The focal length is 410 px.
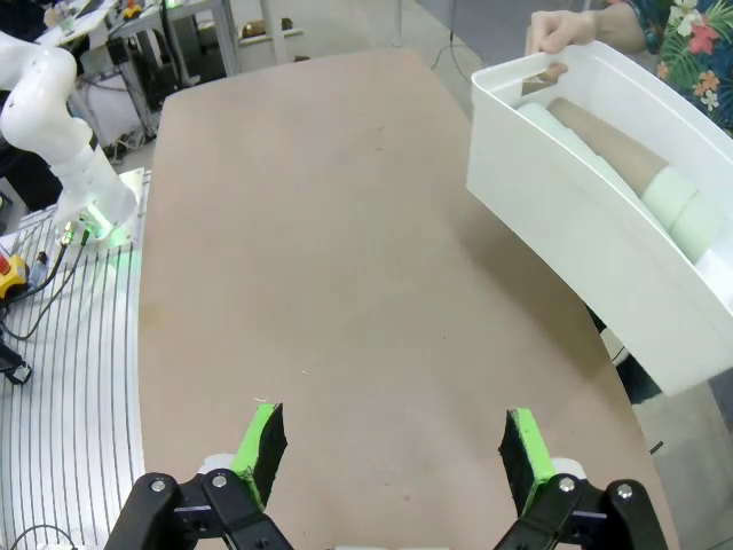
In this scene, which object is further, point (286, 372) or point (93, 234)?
point (93, 234)

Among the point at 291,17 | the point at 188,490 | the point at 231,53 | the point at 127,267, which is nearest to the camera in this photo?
the point at 188,490

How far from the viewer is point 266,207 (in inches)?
24.37

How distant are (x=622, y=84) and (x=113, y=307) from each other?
905 mm

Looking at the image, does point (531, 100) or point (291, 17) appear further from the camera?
point (291, 17)

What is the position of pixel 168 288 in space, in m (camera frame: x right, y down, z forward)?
(-0.284, -0.001, 0.548)

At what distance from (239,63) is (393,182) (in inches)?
102.54

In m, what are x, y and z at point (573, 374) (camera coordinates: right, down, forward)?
(0.257, 0.106, 0.463)

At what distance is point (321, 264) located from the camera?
56.1 centimetres

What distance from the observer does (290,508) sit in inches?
15.66

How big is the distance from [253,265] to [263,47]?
2.98 meters

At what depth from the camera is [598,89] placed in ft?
1.39

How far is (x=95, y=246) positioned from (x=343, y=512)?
0.75m

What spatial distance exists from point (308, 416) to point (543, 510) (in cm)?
40.2

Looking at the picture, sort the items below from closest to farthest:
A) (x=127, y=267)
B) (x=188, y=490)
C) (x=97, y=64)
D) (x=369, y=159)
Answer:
(x=188, y=490) < (x=369, y=159) < (x=127, y=267) < (x=97, y=64)

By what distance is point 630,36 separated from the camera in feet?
1.28

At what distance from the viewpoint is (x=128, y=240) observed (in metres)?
0.77

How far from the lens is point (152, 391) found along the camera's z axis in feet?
1.54

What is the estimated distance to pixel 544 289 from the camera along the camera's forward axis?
52.9 centimetres

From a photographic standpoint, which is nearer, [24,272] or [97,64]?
[24,272]

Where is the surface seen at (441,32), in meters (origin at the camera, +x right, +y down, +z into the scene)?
(0.609, -2.081, 2.872)

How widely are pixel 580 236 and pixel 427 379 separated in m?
0.23

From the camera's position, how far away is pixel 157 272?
56.4 centimetres
